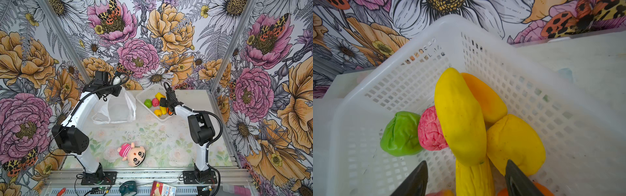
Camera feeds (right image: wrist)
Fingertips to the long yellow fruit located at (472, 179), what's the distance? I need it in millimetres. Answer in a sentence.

The Euclidean distance from the gripper fingertips to the long yellow fruit located at (472, 179) is 56mm.

